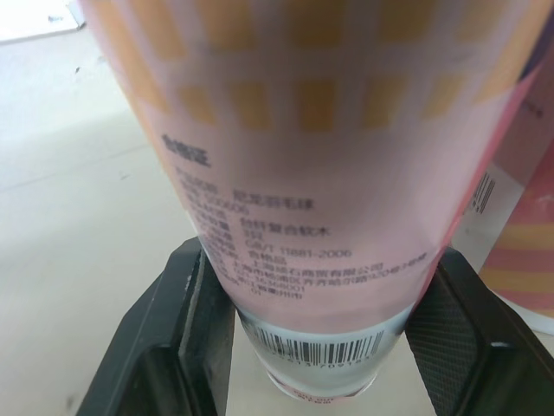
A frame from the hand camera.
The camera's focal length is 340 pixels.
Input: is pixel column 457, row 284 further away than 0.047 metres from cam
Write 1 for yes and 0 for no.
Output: 1
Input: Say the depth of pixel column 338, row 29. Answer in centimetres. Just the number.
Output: 3.4
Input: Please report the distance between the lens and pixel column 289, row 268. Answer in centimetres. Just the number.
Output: 5.3
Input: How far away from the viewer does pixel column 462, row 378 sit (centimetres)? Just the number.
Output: 6.1
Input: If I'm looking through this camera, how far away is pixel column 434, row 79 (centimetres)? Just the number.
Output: 3.8
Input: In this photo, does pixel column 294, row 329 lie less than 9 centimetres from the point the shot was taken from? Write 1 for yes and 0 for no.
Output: 1
